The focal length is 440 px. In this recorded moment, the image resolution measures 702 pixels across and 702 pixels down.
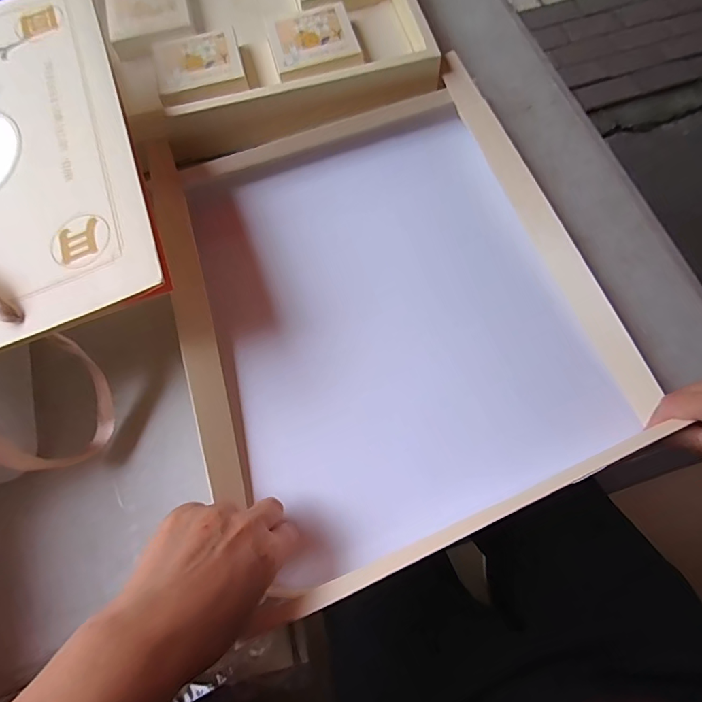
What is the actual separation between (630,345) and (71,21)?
0.56 m

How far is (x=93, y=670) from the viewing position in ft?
0.62

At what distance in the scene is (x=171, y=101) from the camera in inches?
17.59

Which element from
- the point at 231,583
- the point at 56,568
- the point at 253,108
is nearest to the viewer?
the point at 231,583

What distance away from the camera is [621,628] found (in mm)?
386

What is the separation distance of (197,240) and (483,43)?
1.337 ft

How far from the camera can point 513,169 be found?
1.345ft

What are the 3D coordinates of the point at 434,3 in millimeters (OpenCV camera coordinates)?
(105, -431, 555)

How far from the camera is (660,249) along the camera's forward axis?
15.99 inches

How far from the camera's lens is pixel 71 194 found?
13.55 inches

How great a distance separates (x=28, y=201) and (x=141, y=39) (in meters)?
0.26

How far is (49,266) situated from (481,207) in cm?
35.5

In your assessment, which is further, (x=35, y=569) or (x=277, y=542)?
(x=35, y=569)

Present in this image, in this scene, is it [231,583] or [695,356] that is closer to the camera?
[231,583]

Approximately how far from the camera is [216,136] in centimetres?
45.6

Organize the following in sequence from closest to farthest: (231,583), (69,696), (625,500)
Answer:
1. (69,696)
2. (231,583)
3. (625,500)

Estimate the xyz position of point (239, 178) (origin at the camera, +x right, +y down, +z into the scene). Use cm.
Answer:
(-11.0, -17.1, 45.2)

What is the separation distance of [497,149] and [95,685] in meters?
0.48

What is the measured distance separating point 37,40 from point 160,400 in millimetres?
337

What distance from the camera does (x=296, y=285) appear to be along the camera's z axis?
0.43m

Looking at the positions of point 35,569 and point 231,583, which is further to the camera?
point 35,569

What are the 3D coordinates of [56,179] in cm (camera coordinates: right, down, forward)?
(-22.3, -13.0, 35.2)

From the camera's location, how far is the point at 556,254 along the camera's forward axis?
15.22 inches
